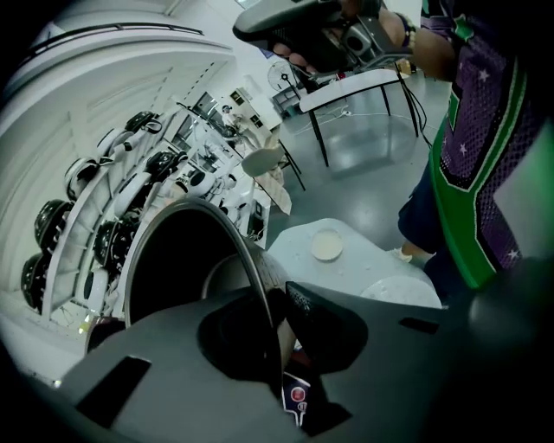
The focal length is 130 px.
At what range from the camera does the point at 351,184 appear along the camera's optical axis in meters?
1.284

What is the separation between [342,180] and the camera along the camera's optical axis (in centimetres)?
137.3

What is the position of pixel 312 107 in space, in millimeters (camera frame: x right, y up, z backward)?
(336, 1110, -1038)

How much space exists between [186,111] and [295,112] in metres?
3.278

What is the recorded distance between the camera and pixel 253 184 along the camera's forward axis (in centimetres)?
168.8

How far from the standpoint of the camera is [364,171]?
4.082 ft

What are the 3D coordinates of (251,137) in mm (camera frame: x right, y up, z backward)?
(-714, 2237, -3156)

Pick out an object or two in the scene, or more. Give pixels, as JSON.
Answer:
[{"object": "steamer tray", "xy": [397, 292]}]

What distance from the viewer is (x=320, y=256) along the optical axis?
0.364m

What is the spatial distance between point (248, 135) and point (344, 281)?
3.853 m

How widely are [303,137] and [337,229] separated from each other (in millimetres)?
2544

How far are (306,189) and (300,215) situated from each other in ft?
1.264

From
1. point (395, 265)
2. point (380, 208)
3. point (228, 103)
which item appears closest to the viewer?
point (395, 265)

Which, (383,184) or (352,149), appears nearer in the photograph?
(383,184)

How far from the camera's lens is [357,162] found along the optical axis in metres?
1.348

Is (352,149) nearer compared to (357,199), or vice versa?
(357,199)

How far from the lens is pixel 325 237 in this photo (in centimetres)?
38.4

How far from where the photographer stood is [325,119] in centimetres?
218.0
